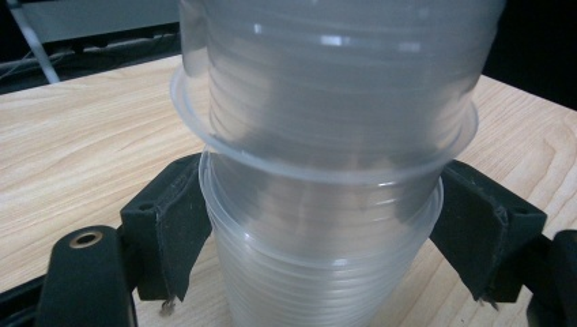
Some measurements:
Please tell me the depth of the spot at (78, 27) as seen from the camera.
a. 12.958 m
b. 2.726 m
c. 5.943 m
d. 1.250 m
d
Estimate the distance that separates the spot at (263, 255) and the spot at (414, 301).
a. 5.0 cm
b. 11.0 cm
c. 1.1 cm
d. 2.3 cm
b
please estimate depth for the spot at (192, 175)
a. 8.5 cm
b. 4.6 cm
a
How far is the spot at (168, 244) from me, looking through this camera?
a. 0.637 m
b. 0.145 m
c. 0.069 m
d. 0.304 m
c
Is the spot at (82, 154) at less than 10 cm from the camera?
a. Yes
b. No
b
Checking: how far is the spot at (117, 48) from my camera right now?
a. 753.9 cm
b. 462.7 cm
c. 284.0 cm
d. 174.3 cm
d
